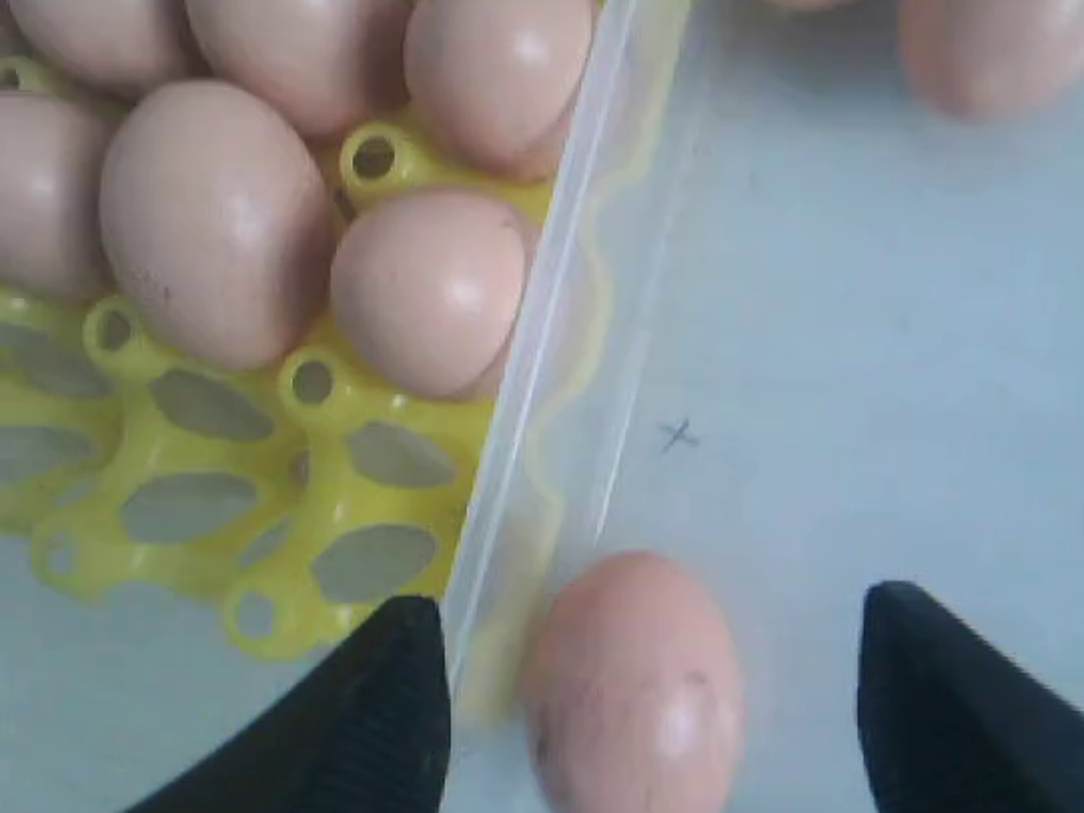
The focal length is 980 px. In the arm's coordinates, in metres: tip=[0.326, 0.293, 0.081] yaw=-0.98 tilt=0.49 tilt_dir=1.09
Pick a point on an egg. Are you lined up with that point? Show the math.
Egg: at (638, 707)
Going straight down, the gripper lands at: (748, 572)
Offset right in the image ≈ -0.015 m
Offset up in the image ≈ -0.020 m
Image right, in the arm's axes = (cos(yaw), sin(yaw)) = (cos(-0.98), sin(-0.98)) = (0.557, -0.830)
Image up, in the arm's axes = (-sin(yaw), cos(yaw)) = (0.830, 0.557)
Move = offset right × image right + offset up × image up = -0.015 × (0.557, -0.830) + (-0.020) × (0.830, 0.557) = (-0.025, 0.001) m
Goal = tip + move = (0.326, 0.293) + (-0.025, 0.001) = (0.301, 0.294) m
Distance to move = √((-0.025)² + 0.001²) = 0.025 m
Lined up (within 0.02 m)? 0.025 ≥ 0.02, so no
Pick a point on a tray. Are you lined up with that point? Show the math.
Tray: at (121, 527)
Going straight down, the gripper lands at: (748, 572)
Offset right in the image ≈ -0.130 m
Offset up in the image ≈ 0.008 m
Image right, in the arm's axes = (cos(yaw), sin(yaw)) = (cos(-0.98), sin(-0.98)) = (0.557, -0.830)
Image up, in the arm's axes = (-sin(yaw), cos(yaw)) = (0.830, 0.557)
Move = offset right × image right + offset up × image up = -0.130 × (0.557, -0.830) + 0.008 × (0.830, 0.557) = (-0.066, 0.112) m
Goal = tip + move = (0.326, 0.293) + (-0.066, 0.112) = (0.260, 0.405) m
Distance to move = √((-0.066)² + 0.112²) = 0.130 m
Lined up (within 0.02 m)? 0.130 ≥ 0.02, so no
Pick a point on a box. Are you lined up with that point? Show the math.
Box: at (584, 247)
Going straight down, the gripper lands at: (748, 572)
Offset right in the image ≈ -0.029 m
Offset up in the image ≈ 0.066 m
Image right, in the arm's axes = (cos(yaw), sin(yaw)) = (cos(-0.98), sin(-0.98)) = (0.557, -0.830)
Image up, in the arm's axes = (-sin(yaw), cos(yaw)) = (0.830, 0.557)
Move = offset right × image right + offset up × image up = -0.029 × (0.557, -0.830) + 0.066 × (0.830, 0.557) = (0.039, 0.061) m
Goal = tip + move = (0.326, 0.293) + (0.039, 0.061) = (0.365, 0.354) m
Distance to move = √(0.039² + 0.061²) = 0.072 m
Lined up (within 0.02 m)? 0.072 ≥ 0.02, so no
